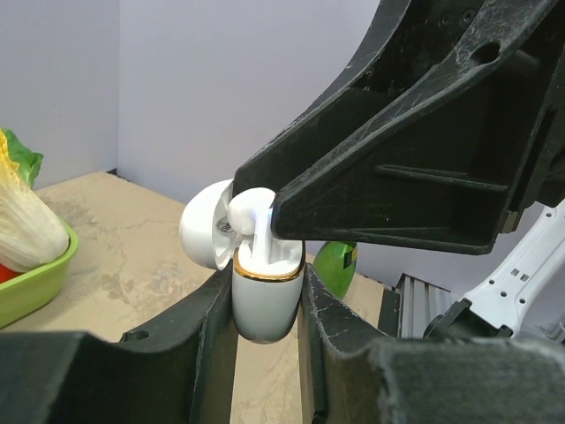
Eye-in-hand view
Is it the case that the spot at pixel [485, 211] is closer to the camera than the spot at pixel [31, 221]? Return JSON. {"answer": true}
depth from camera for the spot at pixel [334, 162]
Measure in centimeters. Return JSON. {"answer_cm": 10.0}
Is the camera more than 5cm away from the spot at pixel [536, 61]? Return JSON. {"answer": true}
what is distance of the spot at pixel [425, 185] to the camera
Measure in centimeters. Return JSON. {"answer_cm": 11.3}
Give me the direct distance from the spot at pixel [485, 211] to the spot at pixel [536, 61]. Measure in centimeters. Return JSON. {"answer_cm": 4.8}
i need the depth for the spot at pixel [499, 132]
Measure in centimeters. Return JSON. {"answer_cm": 11.2}
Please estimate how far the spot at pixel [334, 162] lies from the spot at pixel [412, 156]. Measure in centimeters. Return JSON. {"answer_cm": 2.7}
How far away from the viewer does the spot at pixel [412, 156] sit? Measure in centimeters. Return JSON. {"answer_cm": 10.8}
